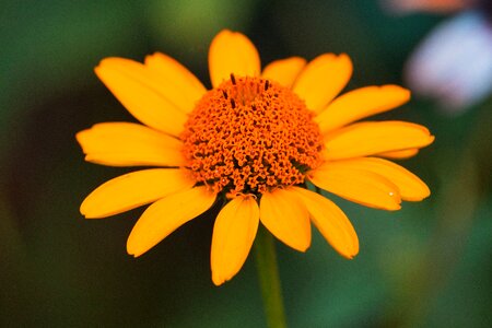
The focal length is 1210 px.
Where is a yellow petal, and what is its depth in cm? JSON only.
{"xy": [135, 191], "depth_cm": 21.1}
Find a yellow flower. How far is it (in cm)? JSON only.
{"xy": [250, 149], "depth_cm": 21.3}
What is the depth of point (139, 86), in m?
0.23
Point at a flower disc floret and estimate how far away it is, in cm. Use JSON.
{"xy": [250, 138], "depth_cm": 21.4}
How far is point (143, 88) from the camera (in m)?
0.23
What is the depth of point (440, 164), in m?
0.29
